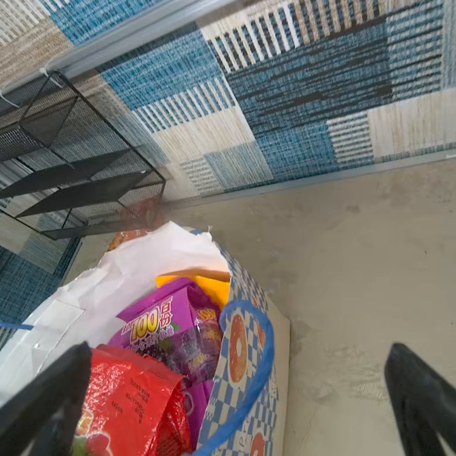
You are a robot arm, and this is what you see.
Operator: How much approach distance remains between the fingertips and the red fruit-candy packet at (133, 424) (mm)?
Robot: 87 millimetres.
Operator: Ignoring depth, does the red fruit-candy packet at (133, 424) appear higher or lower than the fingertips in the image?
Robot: Lower.
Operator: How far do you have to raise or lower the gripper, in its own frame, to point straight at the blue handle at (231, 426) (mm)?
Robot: 155 millimetres down.
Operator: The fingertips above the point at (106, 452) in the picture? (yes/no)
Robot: Yes.
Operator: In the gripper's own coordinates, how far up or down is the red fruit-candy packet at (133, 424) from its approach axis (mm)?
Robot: 194 millimetres down.
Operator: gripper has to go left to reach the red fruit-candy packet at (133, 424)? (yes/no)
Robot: Yes.
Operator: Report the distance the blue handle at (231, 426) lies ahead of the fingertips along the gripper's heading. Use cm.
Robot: 6.4 centimetres.
